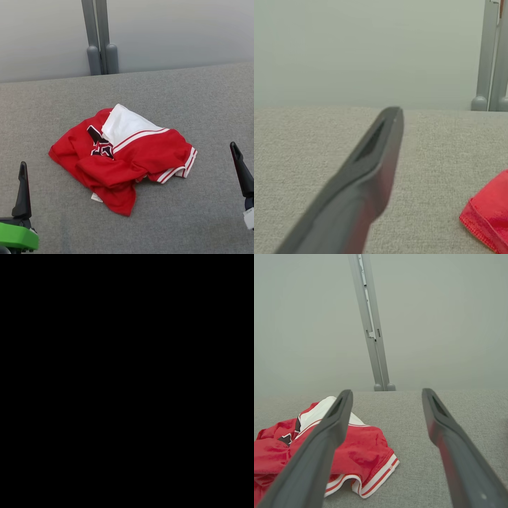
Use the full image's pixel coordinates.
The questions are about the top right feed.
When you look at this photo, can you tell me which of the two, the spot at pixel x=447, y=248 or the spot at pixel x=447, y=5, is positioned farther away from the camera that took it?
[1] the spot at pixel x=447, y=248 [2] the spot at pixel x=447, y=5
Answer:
2
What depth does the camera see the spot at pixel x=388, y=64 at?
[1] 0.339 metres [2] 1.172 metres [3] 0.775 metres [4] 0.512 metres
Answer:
3
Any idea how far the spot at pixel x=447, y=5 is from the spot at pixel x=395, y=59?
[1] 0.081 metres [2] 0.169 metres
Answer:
2
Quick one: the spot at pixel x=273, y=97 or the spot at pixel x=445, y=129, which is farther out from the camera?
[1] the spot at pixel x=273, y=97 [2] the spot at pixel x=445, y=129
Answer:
1
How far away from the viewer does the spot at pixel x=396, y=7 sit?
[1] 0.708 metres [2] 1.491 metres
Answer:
1
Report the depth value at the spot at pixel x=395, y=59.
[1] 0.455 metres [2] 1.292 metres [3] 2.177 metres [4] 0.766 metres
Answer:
4
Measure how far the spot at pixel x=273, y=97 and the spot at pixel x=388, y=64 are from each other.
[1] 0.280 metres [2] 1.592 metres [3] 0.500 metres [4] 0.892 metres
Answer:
1
